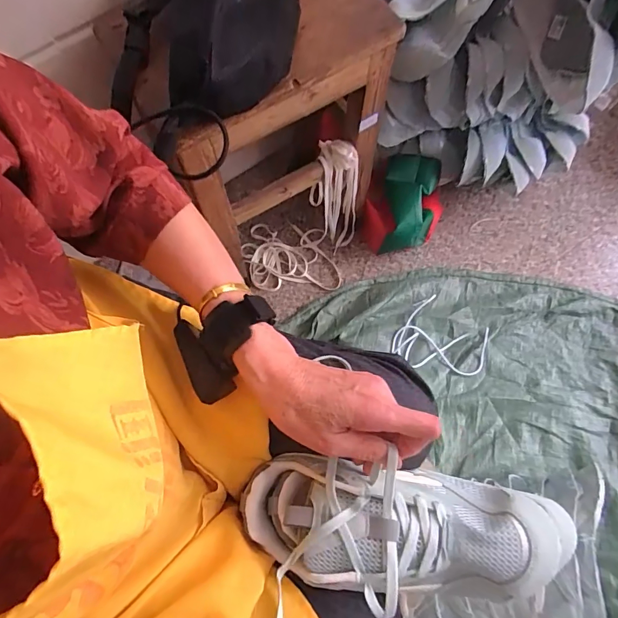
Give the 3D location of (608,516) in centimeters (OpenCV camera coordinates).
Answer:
(49.9, 35.2, 67.3)

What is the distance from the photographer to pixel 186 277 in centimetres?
31.0

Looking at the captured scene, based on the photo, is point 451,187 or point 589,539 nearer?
point 589,539

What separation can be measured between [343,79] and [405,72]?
0.20m

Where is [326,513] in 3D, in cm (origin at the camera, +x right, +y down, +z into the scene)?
(1.3, 17.0, 31.9)

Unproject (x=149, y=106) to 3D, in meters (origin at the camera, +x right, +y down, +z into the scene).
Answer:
(-0.189, -0.231, 0.504)

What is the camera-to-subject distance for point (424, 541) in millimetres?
305

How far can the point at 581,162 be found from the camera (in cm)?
97.5

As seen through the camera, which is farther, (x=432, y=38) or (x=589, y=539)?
(x=432, y=38)

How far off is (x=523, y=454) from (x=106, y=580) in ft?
2.29

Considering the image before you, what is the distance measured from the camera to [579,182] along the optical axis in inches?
37.85

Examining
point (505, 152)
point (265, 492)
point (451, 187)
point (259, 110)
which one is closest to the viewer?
point (265, 492)

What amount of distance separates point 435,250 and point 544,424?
409 millimetres

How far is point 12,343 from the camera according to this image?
0.20m

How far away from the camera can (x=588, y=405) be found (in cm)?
75.1

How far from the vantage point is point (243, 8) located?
1.604ft

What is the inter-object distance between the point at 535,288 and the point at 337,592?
735 mm

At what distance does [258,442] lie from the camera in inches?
14.12

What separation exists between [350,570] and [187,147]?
46.6 cm

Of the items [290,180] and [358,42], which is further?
[290,180]

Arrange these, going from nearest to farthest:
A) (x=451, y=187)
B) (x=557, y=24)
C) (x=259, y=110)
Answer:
(x=259, y=110) → (x=557, y=24) → (x=451, y=187)

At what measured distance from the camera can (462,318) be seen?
0.84 m

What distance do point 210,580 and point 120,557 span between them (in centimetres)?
8.6
